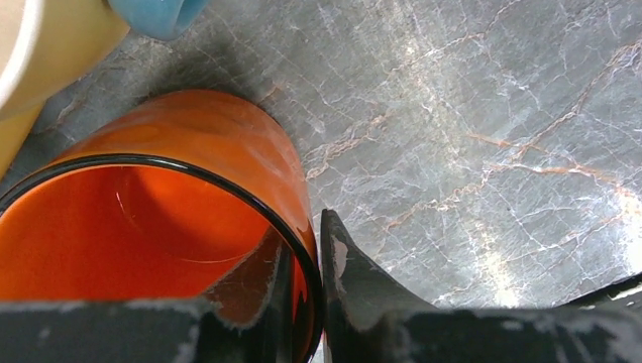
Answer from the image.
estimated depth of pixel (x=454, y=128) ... 189 mm
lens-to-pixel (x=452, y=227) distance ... 210 mm
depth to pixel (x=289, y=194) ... 127 mm
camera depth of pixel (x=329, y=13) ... 164 mm
